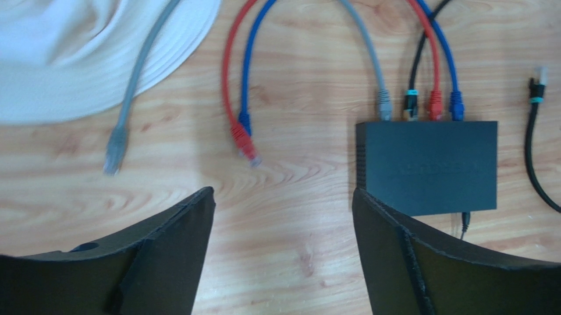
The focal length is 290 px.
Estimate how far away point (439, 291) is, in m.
0.065
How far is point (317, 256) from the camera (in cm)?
30.3
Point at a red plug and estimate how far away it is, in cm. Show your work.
Location: (242, 139)
Opposite edges: (235, 124), (256, 166)
Apparent size = sqrt((256 - 235)^2 + (166 - 124)^2) = 47 px
True size ≈ 4.7 cm
Depth = focal length * true size / apparent size = 290 * 4.7 / 47 = 29.0 cm
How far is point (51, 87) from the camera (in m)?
0.245
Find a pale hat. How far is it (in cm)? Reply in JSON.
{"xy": [72, 40], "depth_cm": 21.0}
